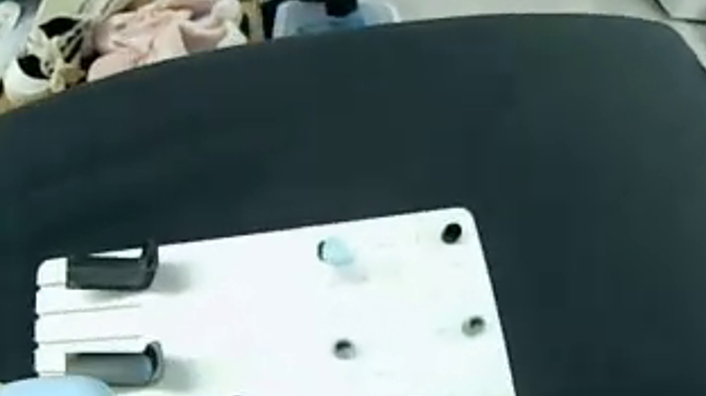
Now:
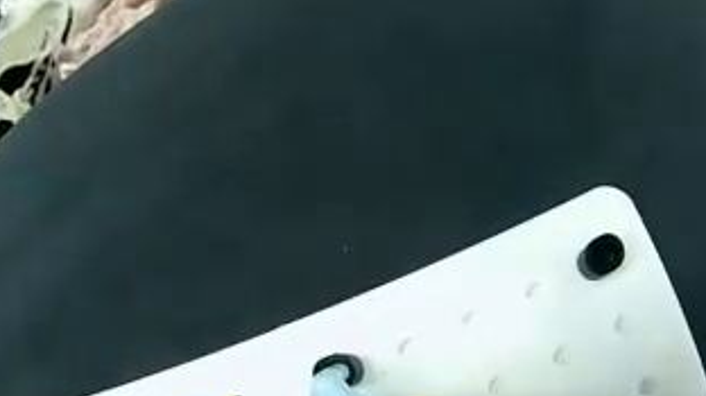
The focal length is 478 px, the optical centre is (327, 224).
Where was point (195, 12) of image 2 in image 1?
[274, 57]
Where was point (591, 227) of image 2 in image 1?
[449, 220]
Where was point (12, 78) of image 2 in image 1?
[56, 25]
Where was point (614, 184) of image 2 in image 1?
[466, 209]
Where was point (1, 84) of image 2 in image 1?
[44, 27]
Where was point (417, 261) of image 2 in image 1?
[368, 217]
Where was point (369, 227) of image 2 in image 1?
[349, 197]
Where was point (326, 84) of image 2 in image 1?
[342, 126]
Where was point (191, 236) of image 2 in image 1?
[253, 177]
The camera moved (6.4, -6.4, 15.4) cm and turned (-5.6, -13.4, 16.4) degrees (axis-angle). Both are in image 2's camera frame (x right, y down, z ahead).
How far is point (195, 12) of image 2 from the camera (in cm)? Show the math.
Match in image 1: (274, 57)
Lens distortion: too large to triangulate
Depth by eye ~ 21.1 cm
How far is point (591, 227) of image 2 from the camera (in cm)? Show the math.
Match in image 1: (449, 220)
Lens distortion: too large to triangulate
Depth by eye ~ 12.5 cm
